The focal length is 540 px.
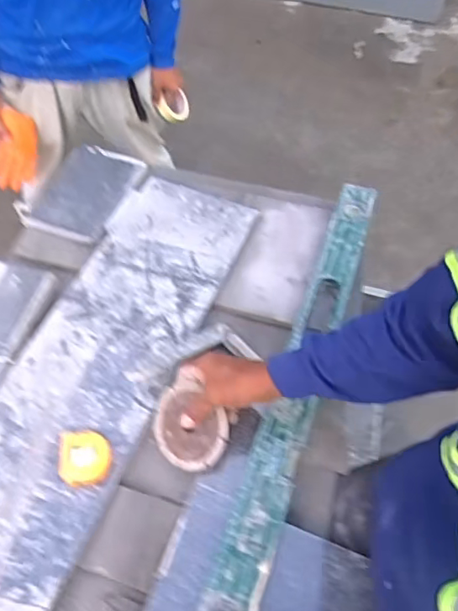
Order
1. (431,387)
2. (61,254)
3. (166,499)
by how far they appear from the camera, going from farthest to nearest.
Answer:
(61,254) > (166,499) > (431,387)

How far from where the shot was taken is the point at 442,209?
2042 millimetres

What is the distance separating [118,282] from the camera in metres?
0.84

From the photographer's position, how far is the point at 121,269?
849 millimetres

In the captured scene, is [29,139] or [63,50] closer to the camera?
[63,50]

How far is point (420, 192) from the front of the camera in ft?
6.82

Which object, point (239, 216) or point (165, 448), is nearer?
point (165, 448)

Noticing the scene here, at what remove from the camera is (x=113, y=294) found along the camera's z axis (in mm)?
824

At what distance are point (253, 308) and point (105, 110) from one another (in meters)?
0.68

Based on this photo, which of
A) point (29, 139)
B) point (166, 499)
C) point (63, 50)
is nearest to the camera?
point (166, 499)

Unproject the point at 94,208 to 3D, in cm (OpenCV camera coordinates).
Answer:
(-23.7, -17.2, 92.8)

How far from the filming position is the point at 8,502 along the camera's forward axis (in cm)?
65.8

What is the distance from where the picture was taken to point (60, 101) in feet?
3.81

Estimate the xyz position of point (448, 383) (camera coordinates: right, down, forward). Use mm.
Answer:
(216, 76, 552)

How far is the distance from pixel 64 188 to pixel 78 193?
28 millimetres

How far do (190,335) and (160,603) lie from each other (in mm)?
327

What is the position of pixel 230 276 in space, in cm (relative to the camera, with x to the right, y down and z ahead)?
(0.2, -4.9, 86.5)

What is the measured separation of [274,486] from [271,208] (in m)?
0.48

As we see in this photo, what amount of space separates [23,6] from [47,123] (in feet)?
0.87

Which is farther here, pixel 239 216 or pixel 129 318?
pixel 239 216

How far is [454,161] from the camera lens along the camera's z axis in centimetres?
217.1

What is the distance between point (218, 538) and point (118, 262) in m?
0.43

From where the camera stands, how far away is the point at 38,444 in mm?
697
